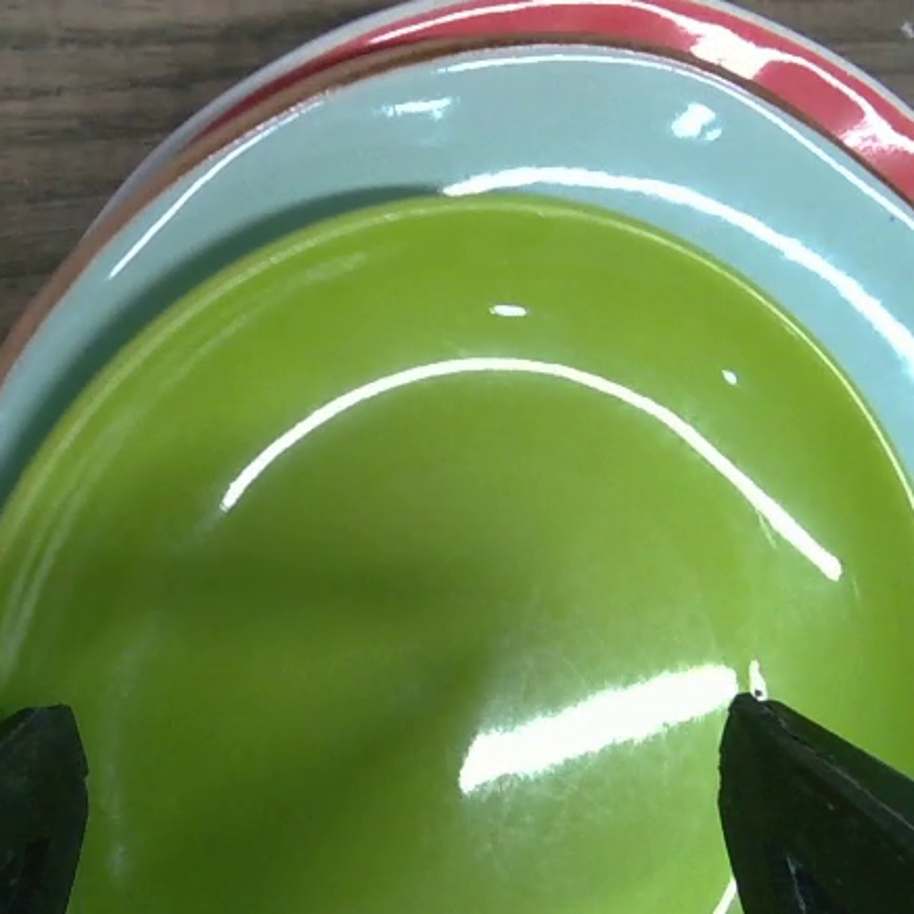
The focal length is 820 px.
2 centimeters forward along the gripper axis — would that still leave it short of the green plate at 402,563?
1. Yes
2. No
1
